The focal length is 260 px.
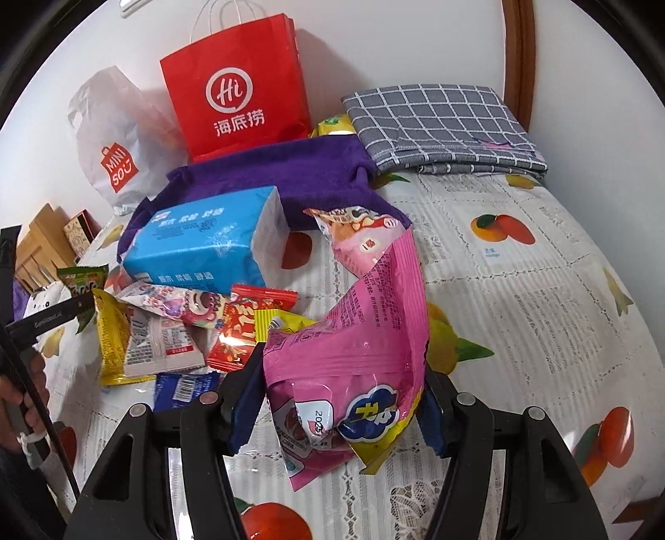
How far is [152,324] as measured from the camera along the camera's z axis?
16.7 centimetres

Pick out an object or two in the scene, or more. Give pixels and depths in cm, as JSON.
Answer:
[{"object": "grey checked cloth", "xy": [440, 124], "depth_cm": 35.1}, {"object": "blue tissue pack", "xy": [207, 241], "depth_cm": 17.3}, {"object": "big pink snack bag", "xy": [366, 332], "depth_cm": 8.6}]

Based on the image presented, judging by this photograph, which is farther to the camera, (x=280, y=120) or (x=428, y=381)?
(x=280, y=120)

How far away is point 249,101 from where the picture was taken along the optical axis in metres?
0.319

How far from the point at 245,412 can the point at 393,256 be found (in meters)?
0.084

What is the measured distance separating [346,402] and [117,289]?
0.819ft

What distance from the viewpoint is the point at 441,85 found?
14.19 inches

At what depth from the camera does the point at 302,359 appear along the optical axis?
8.5 centimetres

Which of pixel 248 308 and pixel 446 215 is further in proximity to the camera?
pixel 446 215

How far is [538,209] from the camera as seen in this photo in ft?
0.822

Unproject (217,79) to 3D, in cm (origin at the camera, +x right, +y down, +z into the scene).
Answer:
(-19.2, -32.6, 27.9)

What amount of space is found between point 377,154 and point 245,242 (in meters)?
0.233

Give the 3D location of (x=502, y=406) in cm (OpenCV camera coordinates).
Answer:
(10.3, 7.7, 12.2)

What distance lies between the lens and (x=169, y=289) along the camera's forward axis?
18.4cm

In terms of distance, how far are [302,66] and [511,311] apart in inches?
20.45

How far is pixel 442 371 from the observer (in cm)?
14.6

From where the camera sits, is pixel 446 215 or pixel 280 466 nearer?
pixel 280 466

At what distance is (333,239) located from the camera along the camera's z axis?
0.183 meters
